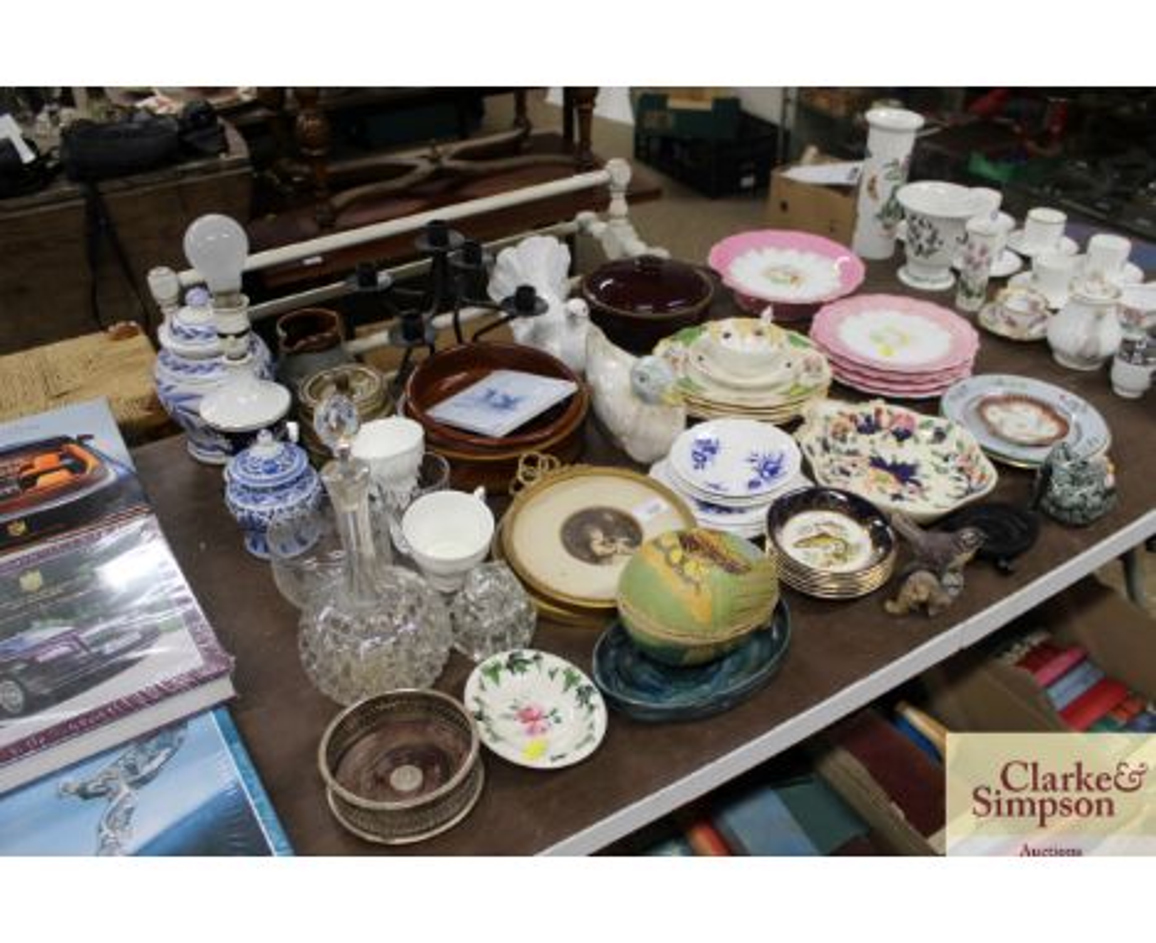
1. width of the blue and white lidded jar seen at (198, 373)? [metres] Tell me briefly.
About 0.14 m across.
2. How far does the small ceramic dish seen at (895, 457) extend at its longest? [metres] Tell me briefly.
0.25 m or so.
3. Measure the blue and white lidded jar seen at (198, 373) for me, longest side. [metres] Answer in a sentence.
I'd say 0.21 m.
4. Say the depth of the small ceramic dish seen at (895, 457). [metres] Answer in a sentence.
The small ceramic dish seen at (895, 457) sits about 1.83 m away.
